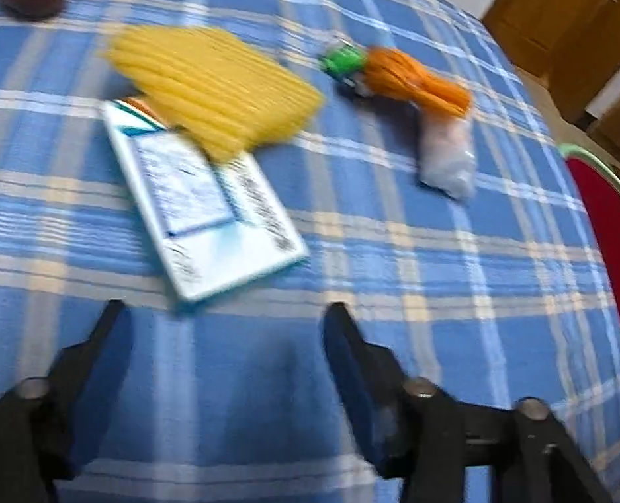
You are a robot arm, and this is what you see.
Which is further off, the spot at <465, 416> or the spot at <541, 70>? -> The spot at <541, 70>.
Which is further off, the spot at <440, 432> or the spot at <202, 424>? -> The spot at <202, 424>.
Which is further off, the spot at <450, 104> or the spot at <163, 421>? -> The spot at <450, 104>.
Would the spot at <252, 77> be more than 0.09 m from the camera in this shot? -> Yes.
how far between the spot at <541, 70> and the spot at <202, 424>
No need to be exact. -> 2.68 m.
